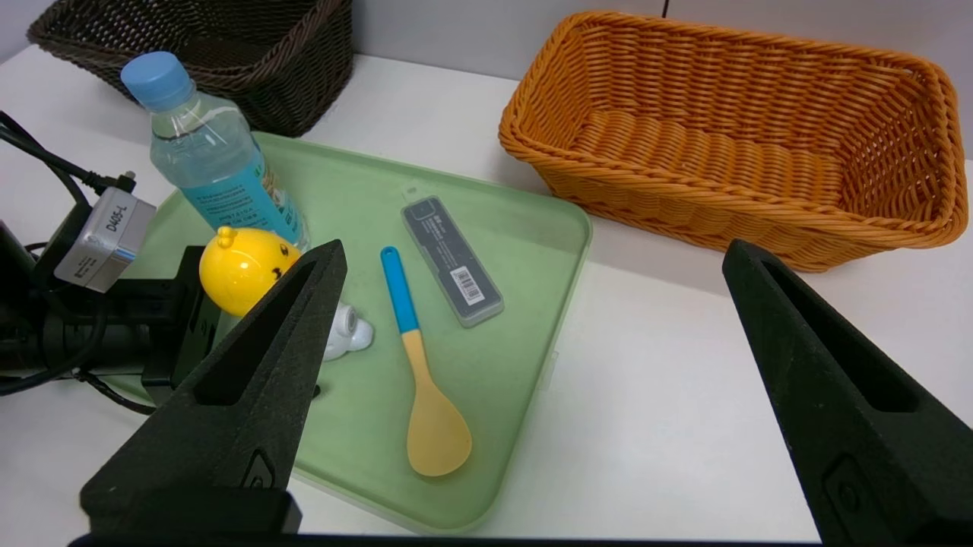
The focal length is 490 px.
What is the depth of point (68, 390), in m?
0.366
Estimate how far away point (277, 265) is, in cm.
28.2
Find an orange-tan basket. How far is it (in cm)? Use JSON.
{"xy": [717, 134], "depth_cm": 44.7}
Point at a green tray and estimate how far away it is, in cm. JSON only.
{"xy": [525, 229], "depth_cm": 41.2}
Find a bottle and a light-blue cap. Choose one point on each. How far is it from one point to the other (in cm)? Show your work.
Bottle: at (204, 150), depth: about 30.9 cm
Light-blue cap: at (156, 80), depth: about 27.8 cm
Offset in the image plane: about 3.3 cm
Depth offset = 30.9 - 27.8 = 3.1 cm
Distance = sqrt(offset in the image plane^2 + depth offset^2) = sqrt(3.3^2 + 3.1^2) = 4.5 cm
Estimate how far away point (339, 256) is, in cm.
11.4
